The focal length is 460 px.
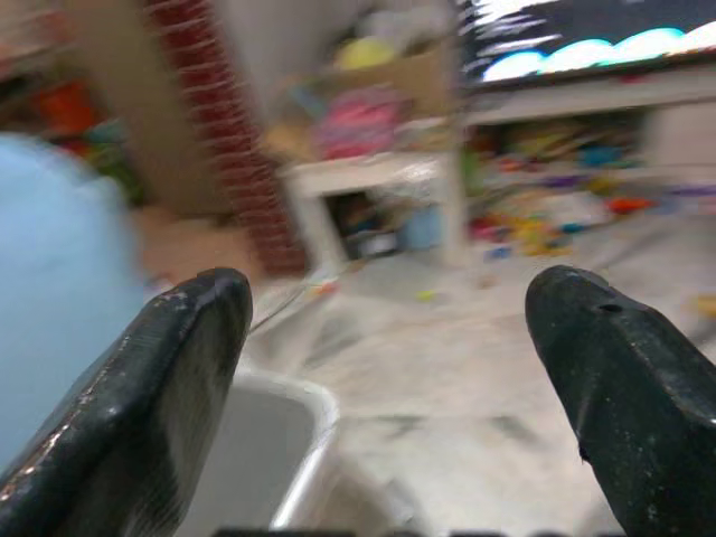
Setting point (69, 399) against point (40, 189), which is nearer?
point (69, 399)

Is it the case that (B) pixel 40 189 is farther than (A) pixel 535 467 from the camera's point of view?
No

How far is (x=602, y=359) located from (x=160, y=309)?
0.238 feet

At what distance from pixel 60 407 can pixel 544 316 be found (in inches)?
3.27

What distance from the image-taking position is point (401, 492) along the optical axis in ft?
3.051

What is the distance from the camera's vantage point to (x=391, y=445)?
1.008 m

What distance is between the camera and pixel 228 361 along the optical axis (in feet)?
0.301

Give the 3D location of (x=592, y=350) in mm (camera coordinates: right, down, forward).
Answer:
(39, 14, 77)

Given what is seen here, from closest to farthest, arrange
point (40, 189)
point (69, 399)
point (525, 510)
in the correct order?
1. point (69, 399)
2. point (40, 189)
3. point (525, 510)

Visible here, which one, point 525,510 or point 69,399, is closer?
point 69,399

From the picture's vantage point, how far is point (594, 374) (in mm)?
78

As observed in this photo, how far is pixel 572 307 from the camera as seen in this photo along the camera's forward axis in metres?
0.082

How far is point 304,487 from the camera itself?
57.9 cm

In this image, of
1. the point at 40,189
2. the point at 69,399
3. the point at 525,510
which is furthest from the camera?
the point at 525,510

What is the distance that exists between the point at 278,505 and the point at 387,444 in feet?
1.618

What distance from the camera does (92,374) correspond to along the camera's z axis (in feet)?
0.211

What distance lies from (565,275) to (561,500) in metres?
0.949

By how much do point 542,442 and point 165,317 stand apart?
1.029 m

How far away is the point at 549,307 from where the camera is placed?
8.9 centimetres

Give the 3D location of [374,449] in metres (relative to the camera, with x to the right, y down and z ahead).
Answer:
(0.030, 0.397, 1.009)

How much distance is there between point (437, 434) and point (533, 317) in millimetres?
981

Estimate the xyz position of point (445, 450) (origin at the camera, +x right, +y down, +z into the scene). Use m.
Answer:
(0.182, 0.386, 0.975)

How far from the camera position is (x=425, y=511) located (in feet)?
2.935
